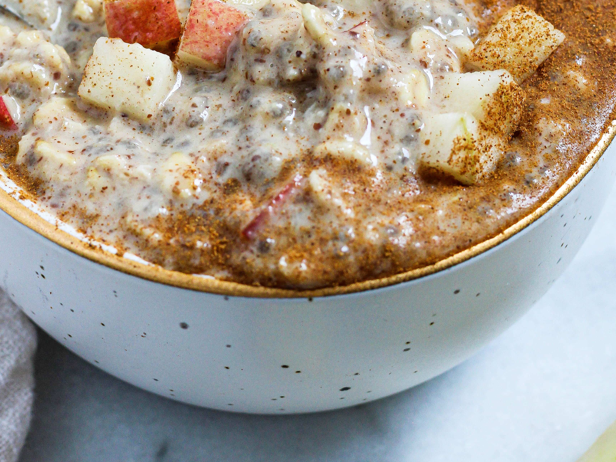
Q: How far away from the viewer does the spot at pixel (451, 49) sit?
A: 23.0 cm.
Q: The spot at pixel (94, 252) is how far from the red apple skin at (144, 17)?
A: 4.0 cm.
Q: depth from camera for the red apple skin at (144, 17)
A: 23.5 cm.
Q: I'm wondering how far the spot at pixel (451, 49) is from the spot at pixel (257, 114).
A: 3.1 cm.
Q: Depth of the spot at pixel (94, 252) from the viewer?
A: 21.0 cm.
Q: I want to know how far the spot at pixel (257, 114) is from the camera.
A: 22.1 cm.
